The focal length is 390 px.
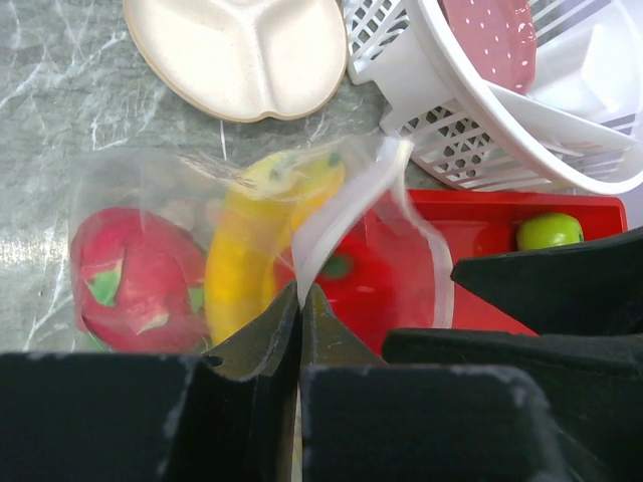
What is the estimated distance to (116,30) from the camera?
343 mm

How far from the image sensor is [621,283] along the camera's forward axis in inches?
6.81

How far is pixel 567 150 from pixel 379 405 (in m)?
0.481

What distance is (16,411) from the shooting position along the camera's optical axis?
0.030m

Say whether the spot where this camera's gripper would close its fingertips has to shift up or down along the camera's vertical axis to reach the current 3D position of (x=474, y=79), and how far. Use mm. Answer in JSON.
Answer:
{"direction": "up", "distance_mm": 147}

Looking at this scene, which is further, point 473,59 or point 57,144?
point 473,59

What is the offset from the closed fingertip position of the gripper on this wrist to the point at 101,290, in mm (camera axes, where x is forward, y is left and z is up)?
(92, 129, -11)

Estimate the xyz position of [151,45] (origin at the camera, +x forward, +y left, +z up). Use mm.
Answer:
(330, 143, 168)

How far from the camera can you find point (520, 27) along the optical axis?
518mm

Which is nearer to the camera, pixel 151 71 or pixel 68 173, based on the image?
pixel 68 173

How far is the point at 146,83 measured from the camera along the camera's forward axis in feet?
1.147

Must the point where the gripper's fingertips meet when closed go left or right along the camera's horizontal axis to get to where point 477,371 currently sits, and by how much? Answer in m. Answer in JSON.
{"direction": "right", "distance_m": 0.019}

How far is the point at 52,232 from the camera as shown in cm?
30.6

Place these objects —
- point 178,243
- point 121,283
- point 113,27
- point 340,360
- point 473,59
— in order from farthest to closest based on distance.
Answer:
point 473,59 → point 113,27 → point 178,243 → point 121,283 → point 340,360

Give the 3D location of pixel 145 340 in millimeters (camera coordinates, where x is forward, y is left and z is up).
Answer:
(247, 110, -62)

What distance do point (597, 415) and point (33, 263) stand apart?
0.354m

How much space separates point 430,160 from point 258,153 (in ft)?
0.640

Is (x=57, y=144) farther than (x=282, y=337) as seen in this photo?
Yes

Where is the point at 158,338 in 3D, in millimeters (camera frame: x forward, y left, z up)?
(249, 103, -61)

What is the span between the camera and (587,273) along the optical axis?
179 millimetres

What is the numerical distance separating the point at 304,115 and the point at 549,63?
1.251 feet

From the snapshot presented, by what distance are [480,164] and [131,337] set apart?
35.7cm

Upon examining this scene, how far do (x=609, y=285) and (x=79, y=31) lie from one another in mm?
419

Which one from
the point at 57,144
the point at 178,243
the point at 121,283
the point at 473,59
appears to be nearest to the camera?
the point at 121,283

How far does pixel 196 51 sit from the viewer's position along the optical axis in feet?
1.174

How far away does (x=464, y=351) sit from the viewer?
118 mm

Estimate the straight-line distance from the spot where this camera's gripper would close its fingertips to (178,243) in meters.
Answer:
0.151
